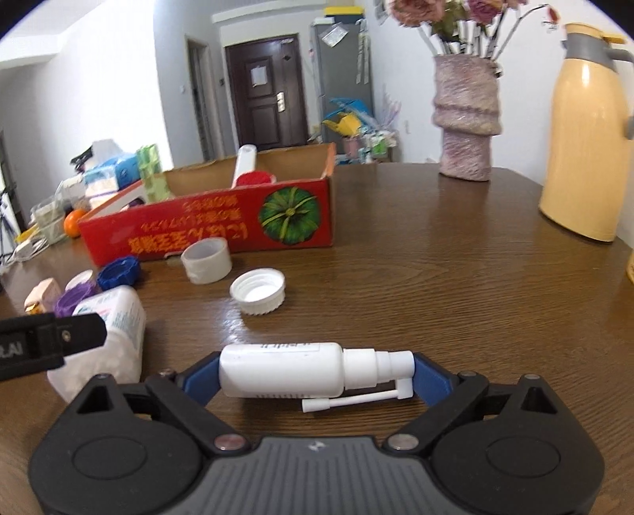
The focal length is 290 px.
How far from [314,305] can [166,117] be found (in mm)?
2949

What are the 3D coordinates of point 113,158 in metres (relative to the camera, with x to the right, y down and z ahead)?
(-0.418, -0.261, 0.452)

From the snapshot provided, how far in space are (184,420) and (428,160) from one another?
5.262 ft

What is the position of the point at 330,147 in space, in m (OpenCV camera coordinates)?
(0.018, -0.212, 0.415)

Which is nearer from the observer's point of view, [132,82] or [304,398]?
[304,398]

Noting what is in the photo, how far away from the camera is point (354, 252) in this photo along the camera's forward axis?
0.920 feet

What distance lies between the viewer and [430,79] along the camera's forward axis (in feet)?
3.607

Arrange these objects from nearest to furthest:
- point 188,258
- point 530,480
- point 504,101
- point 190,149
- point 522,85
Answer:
point 530,480, point 188,258, point 522,85, point 504,101, point 190,149

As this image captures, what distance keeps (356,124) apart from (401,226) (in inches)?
92.40

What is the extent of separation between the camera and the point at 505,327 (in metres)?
0.177

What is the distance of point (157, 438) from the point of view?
51 millimetres

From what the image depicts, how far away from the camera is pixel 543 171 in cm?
51.5

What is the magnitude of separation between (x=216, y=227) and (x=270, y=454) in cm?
26.6

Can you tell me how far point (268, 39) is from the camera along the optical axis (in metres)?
3.261

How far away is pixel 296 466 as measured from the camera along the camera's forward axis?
1.91 inches

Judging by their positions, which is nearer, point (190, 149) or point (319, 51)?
point (319, 51)

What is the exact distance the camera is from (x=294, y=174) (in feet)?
1.516

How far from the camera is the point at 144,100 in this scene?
2004 millimetres

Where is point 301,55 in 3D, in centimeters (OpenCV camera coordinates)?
(-24.9, -347.0, 343.9)

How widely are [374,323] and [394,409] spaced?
2.72 inches

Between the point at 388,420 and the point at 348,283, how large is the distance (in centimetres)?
12.6

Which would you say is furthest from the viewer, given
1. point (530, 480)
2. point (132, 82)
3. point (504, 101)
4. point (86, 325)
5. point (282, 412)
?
point (132, 82)
